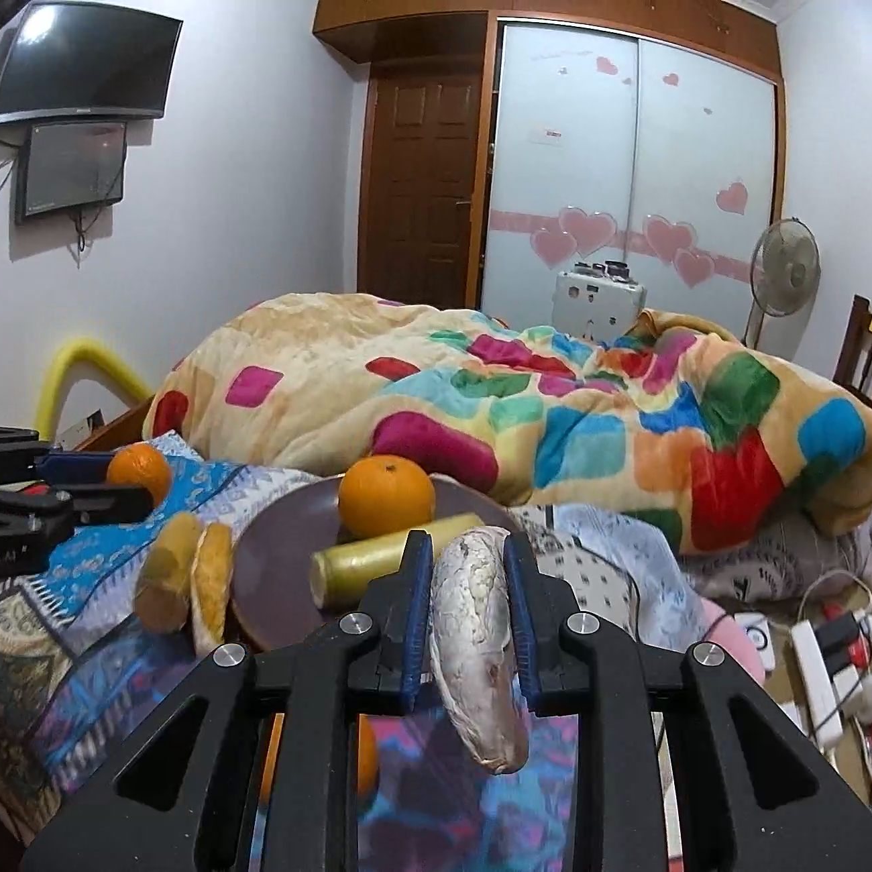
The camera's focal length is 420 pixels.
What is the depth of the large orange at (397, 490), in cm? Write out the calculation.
Actual size ≈ 6.3 cm
Edges: (338, 505), (431, 482)
Size in pixels = √((431 − 338)² + (505 − 482)²) = 96 px
Distance from the camera = focal length × actual size / size in pixels = 420 × 6.3 / 96 = 27.6 cm
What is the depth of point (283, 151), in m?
1.616
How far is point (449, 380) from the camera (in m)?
0.626
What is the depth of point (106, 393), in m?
1.021
